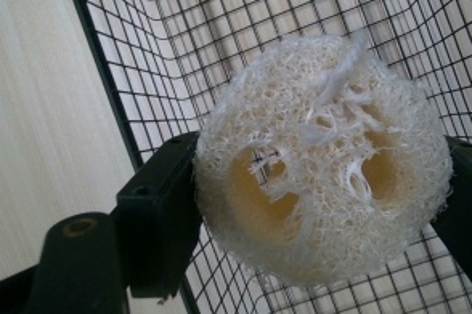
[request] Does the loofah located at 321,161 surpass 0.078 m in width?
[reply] No.
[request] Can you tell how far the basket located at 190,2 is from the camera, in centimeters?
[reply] About 21.5 cm.
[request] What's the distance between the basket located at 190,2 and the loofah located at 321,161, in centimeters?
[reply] About 17.8 cm.
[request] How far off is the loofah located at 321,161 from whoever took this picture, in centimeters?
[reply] About 7.2 cm.
